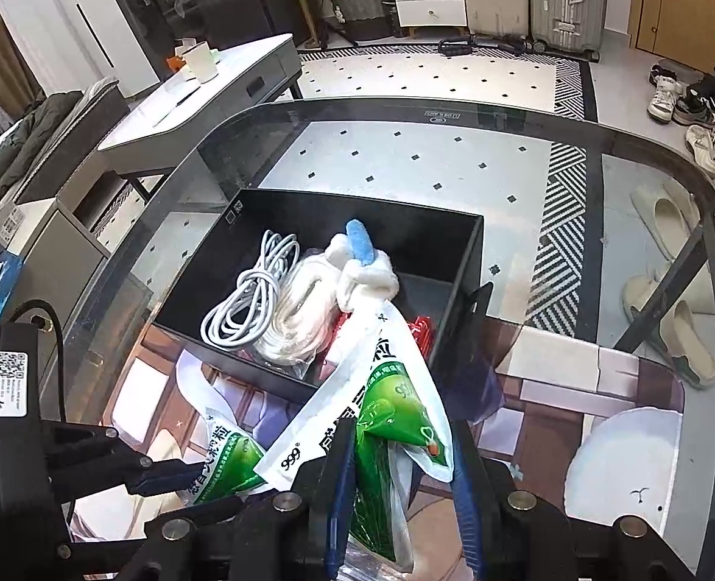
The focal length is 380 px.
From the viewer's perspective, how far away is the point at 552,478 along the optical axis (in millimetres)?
173

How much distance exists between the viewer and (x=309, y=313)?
24.8cm

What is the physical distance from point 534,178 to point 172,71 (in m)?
2.48

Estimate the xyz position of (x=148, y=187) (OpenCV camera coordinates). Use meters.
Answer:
(-0.860, -0.442, 1.328)

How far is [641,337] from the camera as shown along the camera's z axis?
44.4cm

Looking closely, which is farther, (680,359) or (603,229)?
(603,229)

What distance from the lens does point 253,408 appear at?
0.809ft

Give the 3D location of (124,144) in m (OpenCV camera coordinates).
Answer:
(-0.750, -0.485, 0.961)

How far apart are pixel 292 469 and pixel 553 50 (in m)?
1.94

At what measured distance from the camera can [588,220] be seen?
77.7 centimetres

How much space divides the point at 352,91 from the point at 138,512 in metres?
1.53

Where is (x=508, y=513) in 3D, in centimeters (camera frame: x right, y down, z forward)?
(3.2, 4.8, 6.6)

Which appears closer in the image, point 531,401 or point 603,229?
point 531,401

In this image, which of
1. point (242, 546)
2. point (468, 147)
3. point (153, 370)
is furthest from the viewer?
point (468, 147)

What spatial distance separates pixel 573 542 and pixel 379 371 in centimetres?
8.3

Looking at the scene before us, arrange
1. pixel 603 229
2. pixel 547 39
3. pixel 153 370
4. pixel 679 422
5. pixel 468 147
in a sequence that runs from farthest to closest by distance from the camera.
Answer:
pixel 547 39
pixel 468 147
pixel 603 229
pixel 153 370
pixel 679 422

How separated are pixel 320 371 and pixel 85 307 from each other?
36.1cm

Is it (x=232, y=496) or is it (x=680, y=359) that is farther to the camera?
(x=680, y=359)

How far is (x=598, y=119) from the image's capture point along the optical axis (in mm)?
995

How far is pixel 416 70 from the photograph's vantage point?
4.557ft

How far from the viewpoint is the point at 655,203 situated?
0.69 m

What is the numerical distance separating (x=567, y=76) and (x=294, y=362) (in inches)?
63.50

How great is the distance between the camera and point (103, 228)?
139.9 centimetres
